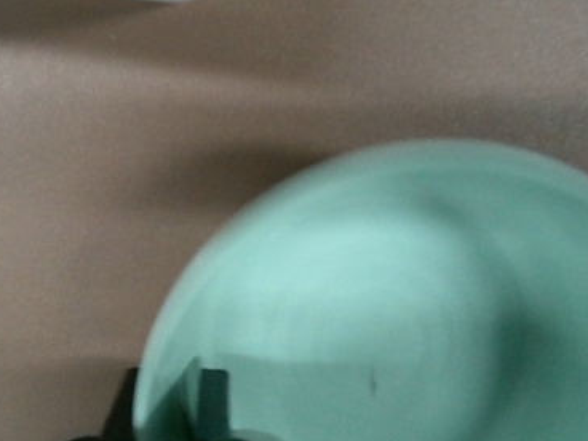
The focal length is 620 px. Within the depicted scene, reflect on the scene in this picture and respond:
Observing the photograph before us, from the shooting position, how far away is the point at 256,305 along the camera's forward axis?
159 mm

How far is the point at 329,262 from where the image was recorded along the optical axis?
0.16 meters

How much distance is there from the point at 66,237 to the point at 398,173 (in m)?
0.08

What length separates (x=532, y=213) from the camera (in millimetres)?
145

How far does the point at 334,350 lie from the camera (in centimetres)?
16.6

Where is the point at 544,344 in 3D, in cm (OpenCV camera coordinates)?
(6.2, 3.1, 16.5)

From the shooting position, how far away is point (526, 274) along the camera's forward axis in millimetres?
160

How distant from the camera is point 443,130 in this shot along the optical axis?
0.16m

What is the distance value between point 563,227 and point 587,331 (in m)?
0.03

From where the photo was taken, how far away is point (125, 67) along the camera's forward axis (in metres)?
0.15

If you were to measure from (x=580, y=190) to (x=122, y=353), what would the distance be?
0.380ft

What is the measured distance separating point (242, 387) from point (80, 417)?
0.05m

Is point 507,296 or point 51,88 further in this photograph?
point 507,296

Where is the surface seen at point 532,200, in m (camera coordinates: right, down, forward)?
(0.051, -0.004, 0.141)

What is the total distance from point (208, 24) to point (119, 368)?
0.09 m

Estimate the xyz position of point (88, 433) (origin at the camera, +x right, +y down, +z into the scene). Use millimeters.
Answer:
(-57, 59, 167)

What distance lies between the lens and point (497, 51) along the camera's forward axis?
0.16 metres

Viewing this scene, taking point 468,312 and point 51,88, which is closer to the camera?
point 51,88

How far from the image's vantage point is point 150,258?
15.8cm

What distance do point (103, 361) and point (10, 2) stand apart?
0.10 m
